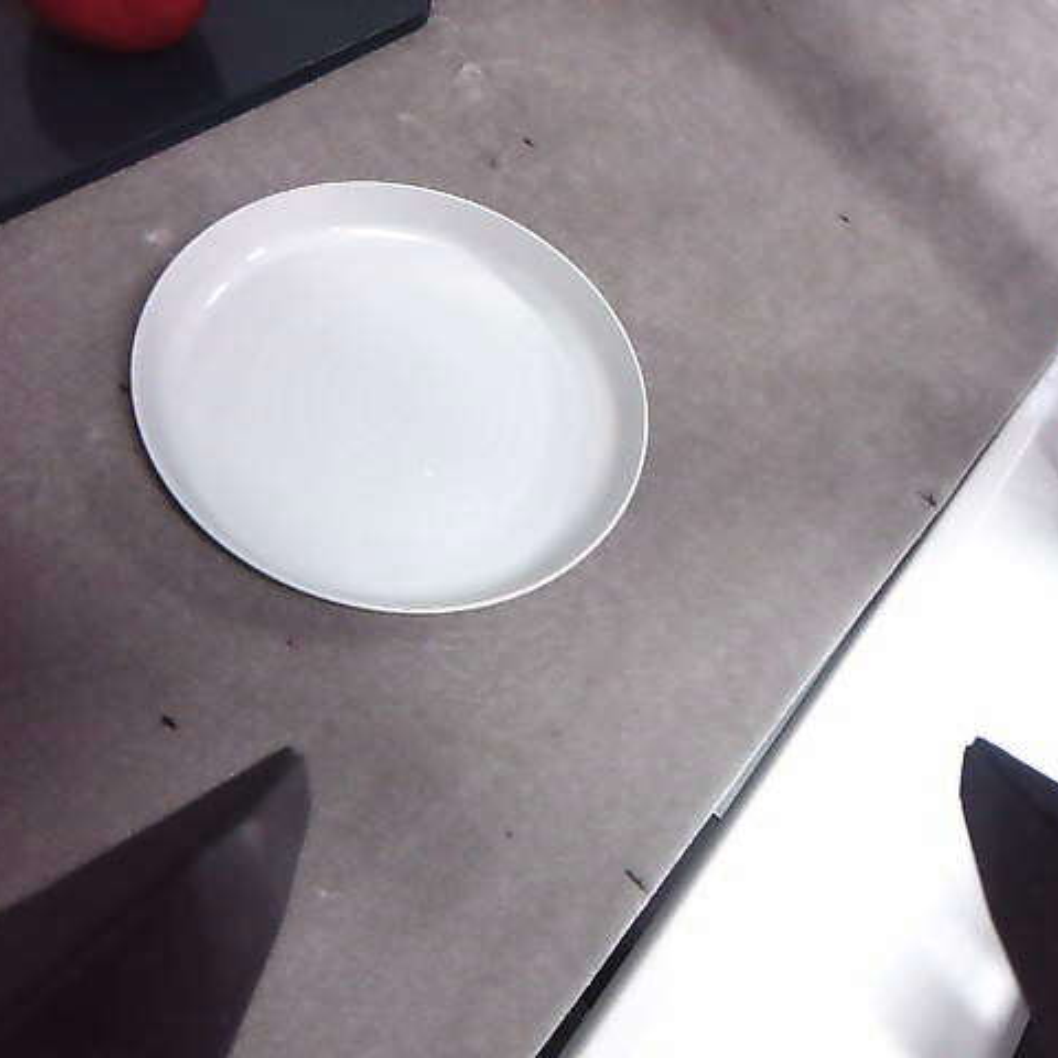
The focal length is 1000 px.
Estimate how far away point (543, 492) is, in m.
0.391
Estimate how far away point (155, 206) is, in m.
0.392
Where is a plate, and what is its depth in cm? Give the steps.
Location: (389, 395)
Opposite edges: (133, 397), (644, 397)
Span in the image = 644 - 133 = 511 px
Real span ≈ 18.7 cm
Distance = focal length * real span / span in the image = 1000 * 18.7 / 511 = 36.6 cm
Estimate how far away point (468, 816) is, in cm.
33.3
